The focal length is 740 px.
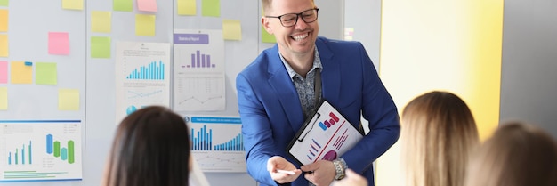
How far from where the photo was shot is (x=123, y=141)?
166 cm

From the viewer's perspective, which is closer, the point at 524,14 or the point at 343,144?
the point at 343,144

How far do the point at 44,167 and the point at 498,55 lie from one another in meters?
2.36

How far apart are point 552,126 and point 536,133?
2.47 m

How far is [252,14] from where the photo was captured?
12.0ft

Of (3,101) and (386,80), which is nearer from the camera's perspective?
(3,101)

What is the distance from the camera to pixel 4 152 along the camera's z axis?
3291 millimetres

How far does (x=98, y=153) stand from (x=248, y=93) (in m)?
0.84

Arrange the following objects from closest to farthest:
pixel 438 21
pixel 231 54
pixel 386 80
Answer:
pixel 231 54, pixel 438 21, pixel 386 80

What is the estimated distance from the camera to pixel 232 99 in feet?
11.9

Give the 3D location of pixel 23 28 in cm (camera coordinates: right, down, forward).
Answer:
(-114, -29, 332)

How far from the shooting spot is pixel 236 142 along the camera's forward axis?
143 inches

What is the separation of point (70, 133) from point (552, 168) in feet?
8.18

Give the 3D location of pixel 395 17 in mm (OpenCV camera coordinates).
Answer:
(827, -535, 5234)

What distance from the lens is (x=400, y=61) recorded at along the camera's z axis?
5.18 metres

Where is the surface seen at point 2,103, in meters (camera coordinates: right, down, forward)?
(-1.23, 0.05, 3.29)

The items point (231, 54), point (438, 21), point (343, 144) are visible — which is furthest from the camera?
point (438, 21)

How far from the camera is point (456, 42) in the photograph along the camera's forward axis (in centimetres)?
443

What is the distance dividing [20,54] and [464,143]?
2.14 m

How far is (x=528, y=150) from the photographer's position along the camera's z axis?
139cm

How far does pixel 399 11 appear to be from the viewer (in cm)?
518

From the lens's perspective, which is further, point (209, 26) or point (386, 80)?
point (386, 80)

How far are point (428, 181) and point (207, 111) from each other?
1.84 meters
